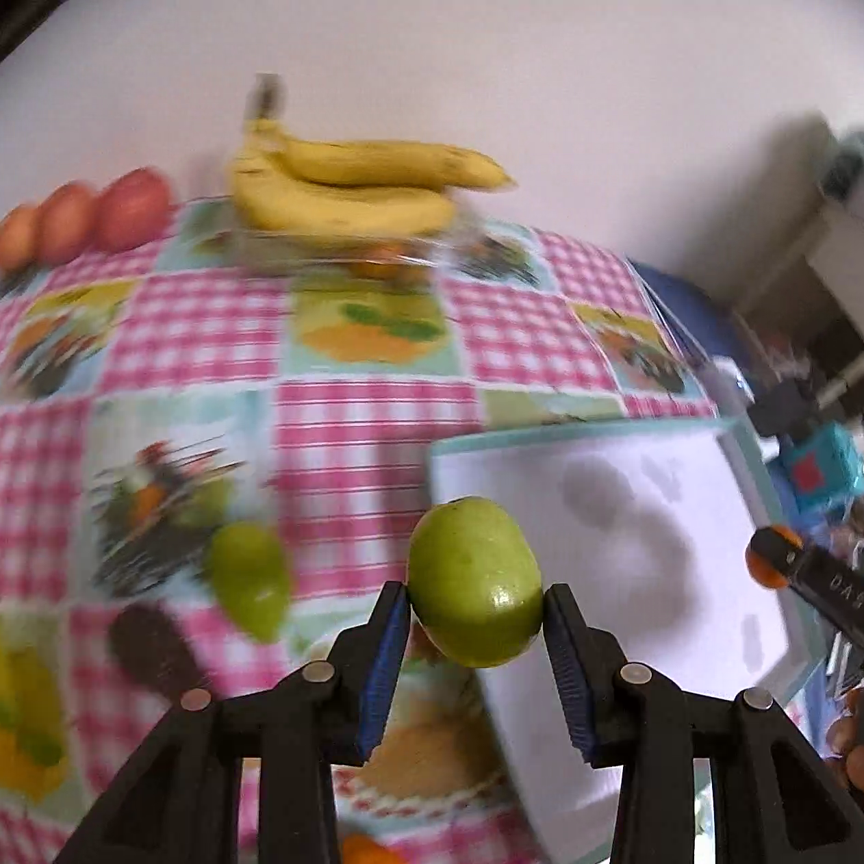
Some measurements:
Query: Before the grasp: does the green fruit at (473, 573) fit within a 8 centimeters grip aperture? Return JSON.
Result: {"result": true}
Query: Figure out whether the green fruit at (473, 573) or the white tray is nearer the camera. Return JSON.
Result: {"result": "green fruit"}
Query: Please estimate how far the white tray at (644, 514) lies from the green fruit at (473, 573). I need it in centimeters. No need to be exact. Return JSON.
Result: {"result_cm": 20}
